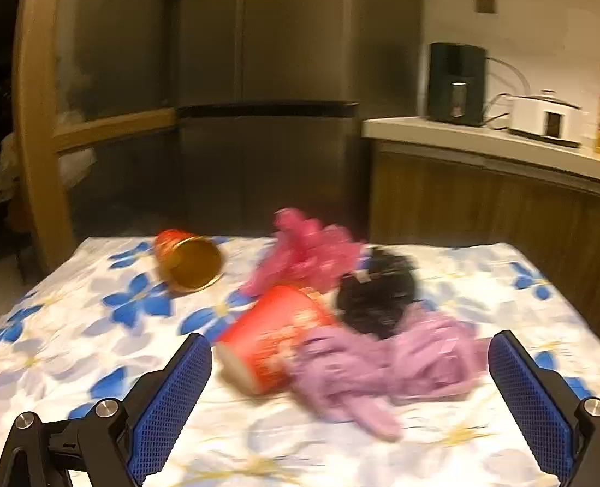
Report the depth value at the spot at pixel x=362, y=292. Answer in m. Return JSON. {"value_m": 0.296}
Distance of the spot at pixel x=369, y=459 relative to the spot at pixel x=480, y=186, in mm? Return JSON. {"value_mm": 790}
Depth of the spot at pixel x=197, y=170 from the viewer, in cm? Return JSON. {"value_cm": 118.3}
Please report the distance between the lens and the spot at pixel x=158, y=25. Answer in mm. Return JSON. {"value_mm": 1051}
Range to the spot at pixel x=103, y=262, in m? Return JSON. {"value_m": 0.447}
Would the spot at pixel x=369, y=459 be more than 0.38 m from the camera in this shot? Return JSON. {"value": false}
